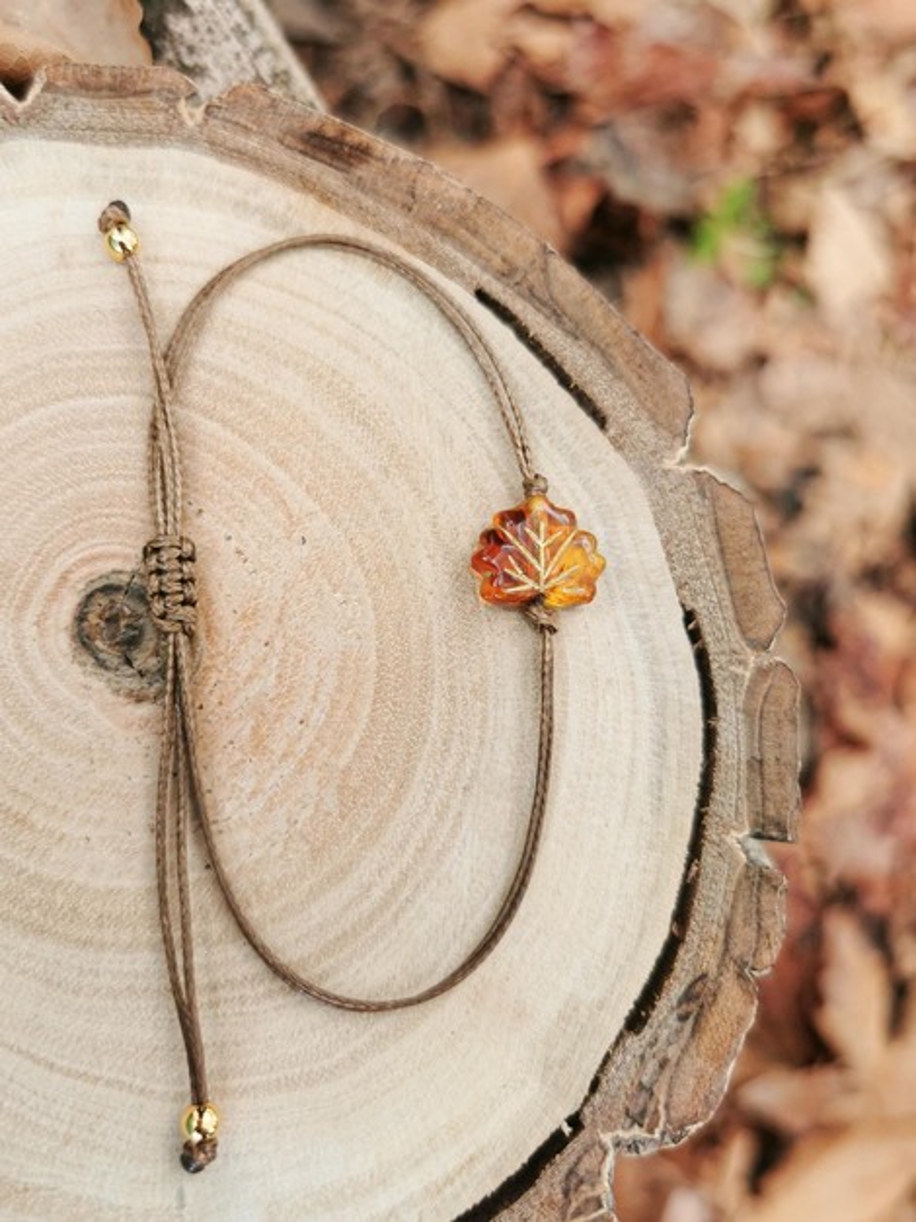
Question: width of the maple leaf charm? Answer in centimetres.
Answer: 1.3 centimetres

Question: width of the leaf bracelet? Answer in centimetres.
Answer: 4.0 centimetres

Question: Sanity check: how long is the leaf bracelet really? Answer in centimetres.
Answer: 9.3 centimetres

